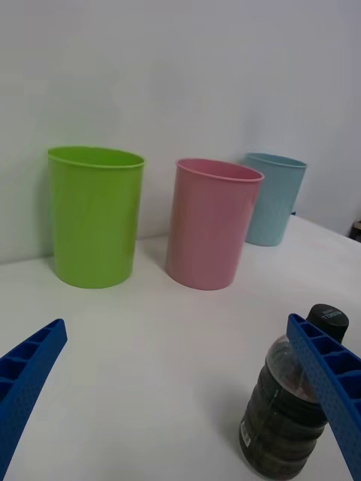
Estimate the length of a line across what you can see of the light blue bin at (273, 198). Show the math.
True size ≈ 26.8 cm
Edges: (252, 244), (275, 155)
Size in pixels = √((275 - 252)² + (244 - 155)²) = 92 px
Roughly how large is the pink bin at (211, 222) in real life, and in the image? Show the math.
True size ≈ 27.2 cm
Edges: (196, 289), (221, 161)
Size in pixels = √((221 - 196)² + (289 - 161)²) = 130 px
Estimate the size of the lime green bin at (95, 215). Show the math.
True size ≈ 27.1 cm
Edges: (96, 147), (96, 288)
Size in pixels = 288 - 147 = 141 px
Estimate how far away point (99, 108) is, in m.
0.556
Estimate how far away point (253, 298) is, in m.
0.579
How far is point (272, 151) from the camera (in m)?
0.907
